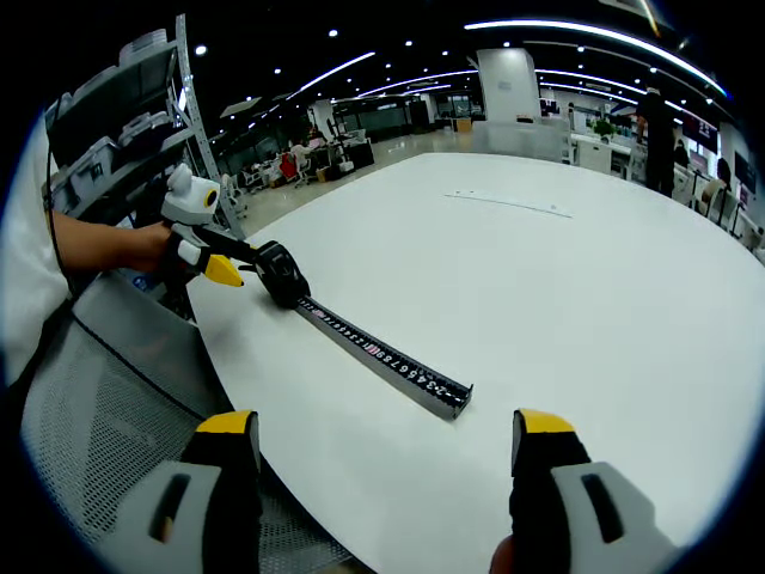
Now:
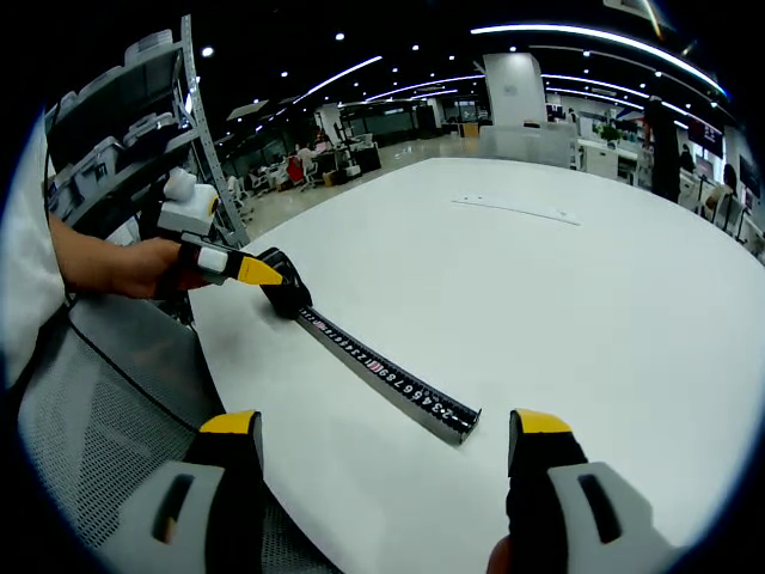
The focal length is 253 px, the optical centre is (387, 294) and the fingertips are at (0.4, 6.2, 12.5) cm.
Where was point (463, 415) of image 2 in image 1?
[456, 391]
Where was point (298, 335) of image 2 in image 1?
[297, 323]
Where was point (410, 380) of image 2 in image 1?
[406, 361]
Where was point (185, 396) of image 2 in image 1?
[190, 386]
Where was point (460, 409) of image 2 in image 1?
[453, 386]
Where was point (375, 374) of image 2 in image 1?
[373, 356]
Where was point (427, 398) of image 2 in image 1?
[421, 377]
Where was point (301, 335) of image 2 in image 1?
[301, 323]
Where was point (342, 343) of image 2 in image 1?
[340, 329]
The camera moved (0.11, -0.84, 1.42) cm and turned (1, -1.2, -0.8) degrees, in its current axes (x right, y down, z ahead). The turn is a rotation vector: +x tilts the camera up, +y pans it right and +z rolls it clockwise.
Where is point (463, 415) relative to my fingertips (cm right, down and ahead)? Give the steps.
In image 1: (456, 391)
Lens distortion: too large to triangulate
Estimated depth ≈ 16.7 cm
Right of the camera ≈ 5.6 cm
Down from the camera ≈ 8.9 cm
From the fingertips = (right, down, depth) − fingertips = (5.6, 8.9, 16.7) − (0.4, 6.2, 12.5) = (5.2, 2.7, 4.2) cm
Between the fingers? no
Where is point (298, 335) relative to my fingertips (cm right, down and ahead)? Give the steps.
In image 1: (297, 323)
Lens distortion: small
With the camera's turn undone = (297, 323) rotated by (-1, 1.2, 0.8) degrees = (302, 326)
Parallax in y = 326 − 335 = -9 px, too small to triangulate
Estimated depth ≈ 29.5 cm
Right of the camera ≈ -11.0 cm
Down from the camera ≈ 5.0 cm
From the fingertips = (right, down, depth) − fingertips = (-11.0, 5.0, 29.5) − (0.4, 6.2, 12.5) = (-11.4, -1.2, 17.0) cm
Between the fingers? no
